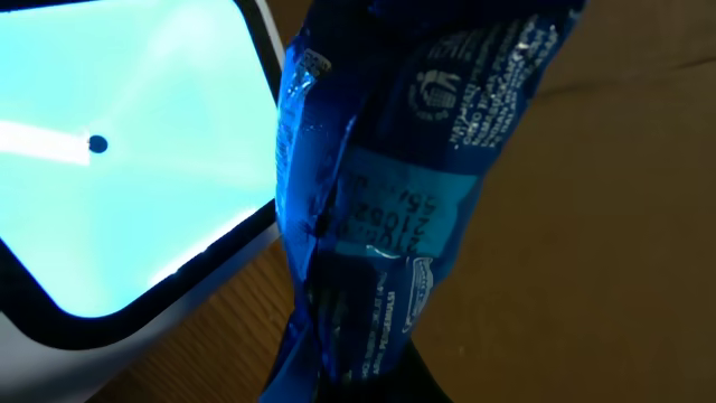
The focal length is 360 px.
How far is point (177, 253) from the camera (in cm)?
8.5
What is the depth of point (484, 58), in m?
0.056
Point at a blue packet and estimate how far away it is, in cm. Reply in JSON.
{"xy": [414, 72], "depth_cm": 5.8}
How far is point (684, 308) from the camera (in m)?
0.209
